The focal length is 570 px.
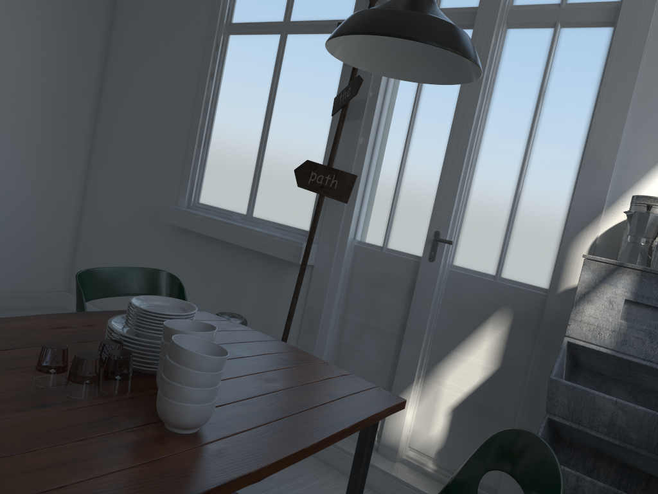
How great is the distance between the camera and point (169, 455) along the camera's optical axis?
4.06 feet

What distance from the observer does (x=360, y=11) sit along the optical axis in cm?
217

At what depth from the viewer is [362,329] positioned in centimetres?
351

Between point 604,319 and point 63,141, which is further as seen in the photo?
point 63,141

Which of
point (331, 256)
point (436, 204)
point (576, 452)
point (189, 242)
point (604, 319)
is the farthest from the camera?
point (189, 242)

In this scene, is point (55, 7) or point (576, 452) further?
point (55, 7)

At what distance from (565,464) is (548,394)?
0.39 m

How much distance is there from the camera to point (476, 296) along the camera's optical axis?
3072 millimetres

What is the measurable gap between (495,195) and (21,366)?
2.38 m

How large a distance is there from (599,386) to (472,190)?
127cm

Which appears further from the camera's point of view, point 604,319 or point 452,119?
point 452,119

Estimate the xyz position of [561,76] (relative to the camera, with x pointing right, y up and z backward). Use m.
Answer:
(1.17, 0.91, -2.87)

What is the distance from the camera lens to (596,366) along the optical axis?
2211 mm

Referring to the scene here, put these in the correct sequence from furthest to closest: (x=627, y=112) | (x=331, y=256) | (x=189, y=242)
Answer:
1. (x=189, y=242)
2. (x=331, y=256)
3. (x=627, y=112)

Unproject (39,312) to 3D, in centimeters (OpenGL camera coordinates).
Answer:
(-261, -49, -513)

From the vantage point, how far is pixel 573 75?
2.84m

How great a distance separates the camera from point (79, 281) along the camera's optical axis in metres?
2.53

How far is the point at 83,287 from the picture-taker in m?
2.57

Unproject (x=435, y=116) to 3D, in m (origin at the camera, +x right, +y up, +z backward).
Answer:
(0.61, 0.81, -3.28)

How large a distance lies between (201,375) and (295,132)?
2.85 m

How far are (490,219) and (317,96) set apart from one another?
1496 millimetres

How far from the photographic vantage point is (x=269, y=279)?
3.92 m

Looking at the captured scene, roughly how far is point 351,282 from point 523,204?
45.0 inches
